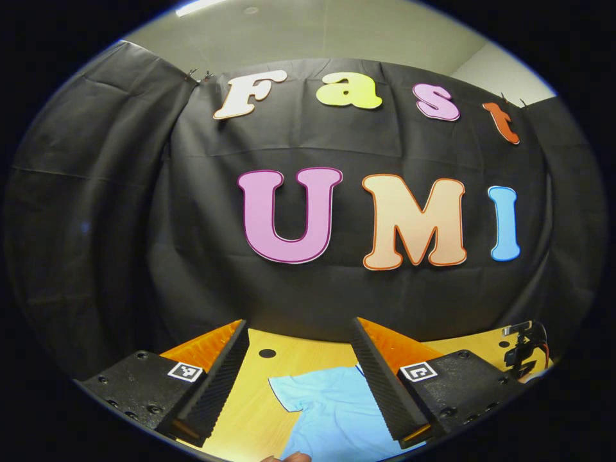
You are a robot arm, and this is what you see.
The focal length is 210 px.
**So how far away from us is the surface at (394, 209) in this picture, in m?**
~0.512 m

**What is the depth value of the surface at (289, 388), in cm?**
~35.5 cm

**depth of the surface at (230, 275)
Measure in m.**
~0.618 m

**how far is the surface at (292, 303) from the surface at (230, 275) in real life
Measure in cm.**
~22.5 cm

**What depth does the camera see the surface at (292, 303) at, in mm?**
~584 mm

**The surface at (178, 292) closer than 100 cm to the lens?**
Yep

